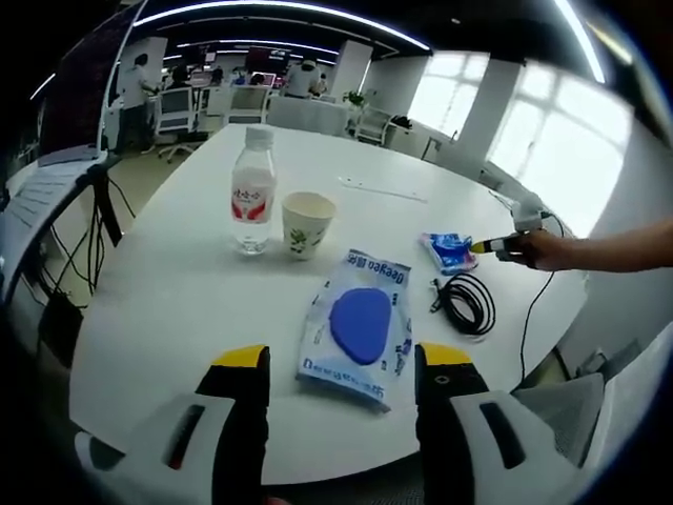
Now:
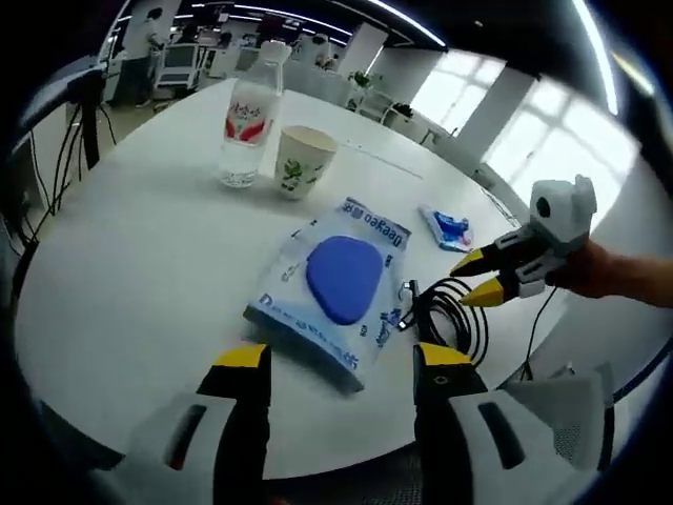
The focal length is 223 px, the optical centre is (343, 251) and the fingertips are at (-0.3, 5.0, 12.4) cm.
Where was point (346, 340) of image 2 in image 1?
[371, 376]
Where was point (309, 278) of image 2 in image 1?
[334, 334]
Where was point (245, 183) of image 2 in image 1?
[259, 250]
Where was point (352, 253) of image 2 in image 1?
[364, 301]
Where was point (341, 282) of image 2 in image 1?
[356, 330]
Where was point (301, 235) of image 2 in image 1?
[320, 300]
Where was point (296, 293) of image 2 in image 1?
[327, 349]
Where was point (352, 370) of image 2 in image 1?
[380, 399]
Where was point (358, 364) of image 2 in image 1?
[383, 392]
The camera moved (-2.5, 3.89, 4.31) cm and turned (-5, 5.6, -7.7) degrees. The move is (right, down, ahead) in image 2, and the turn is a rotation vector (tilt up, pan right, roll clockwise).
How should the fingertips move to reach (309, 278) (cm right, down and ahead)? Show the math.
Match in image 1: (334, 334)
Lens distortion: too large to triangulate
Depth by eye ≈ 18.9 cm
Right of the camera = (x - centre x) * depth / focal length = (309 - 343) * 18.9 / 223 = -2.9 cm
Down from the camera = (y - centre y) * depth / focal length = (278 - 251) * 18.9 / 223 = 2.3 cm
Offset = (right, down, depth) - fingertips = (-2.9, 2.3, 18.9) - (-0.3, 5.0, 12.4) = (-2.6, -2.7, 6.5) cm
Between the fingers? no
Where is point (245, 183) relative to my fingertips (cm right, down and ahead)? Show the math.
Match in image 1: (259, 250)
Lens distortion: too large to triangulate
Depth by eye ≈ 24.4 cm
Right of the camera ≈ -11.9 cm
Down from the camera ≈ -8.3 cm
Offset = (right, down, depth) - fingertips = (-11.9, -8.3, 24.4) - (-0.3, 5.0, 12.4) = (-11.6, -13.3, 12.0) cm
Between the fingers? no
